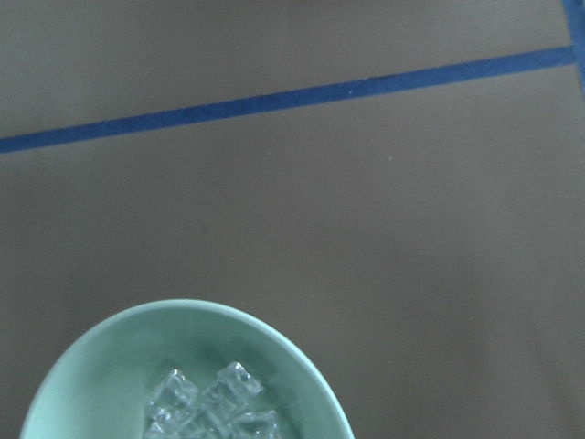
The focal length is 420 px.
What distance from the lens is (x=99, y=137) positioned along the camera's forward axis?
250 mm

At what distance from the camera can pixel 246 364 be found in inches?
7.98

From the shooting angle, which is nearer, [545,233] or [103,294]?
[545,233]

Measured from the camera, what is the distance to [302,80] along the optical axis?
0.757 feet

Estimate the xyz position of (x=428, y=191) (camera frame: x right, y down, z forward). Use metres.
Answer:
(0.067, -0.013, 0.209)

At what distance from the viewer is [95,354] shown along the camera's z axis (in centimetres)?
18.2

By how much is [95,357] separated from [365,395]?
0.406 ft

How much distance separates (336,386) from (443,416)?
5.0 cm

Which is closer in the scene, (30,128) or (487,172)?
(487,172)

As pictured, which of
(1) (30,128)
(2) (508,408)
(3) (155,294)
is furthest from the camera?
(1) (30,128)

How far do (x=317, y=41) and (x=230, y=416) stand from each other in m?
0.199

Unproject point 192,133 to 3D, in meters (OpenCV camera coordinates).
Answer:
(-0.057, -0.048, 0.238)

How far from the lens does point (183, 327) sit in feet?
0.623

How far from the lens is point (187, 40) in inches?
9.76

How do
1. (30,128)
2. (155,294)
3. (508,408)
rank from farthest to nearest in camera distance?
(30,128)
(155,294)
(508,408)

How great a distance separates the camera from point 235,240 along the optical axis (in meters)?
0.224

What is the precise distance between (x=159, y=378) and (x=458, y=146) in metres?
0.186

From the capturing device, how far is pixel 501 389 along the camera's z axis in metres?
0.190

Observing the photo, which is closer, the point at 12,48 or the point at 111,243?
the point at 111,243

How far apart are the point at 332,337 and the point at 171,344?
0.253 ft

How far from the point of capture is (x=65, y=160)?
0.251 meters

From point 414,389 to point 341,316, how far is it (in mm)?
47

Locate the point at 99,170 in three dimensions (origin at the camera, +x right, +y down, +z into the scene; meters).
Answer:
(-0.113, -0.028, 0.246)
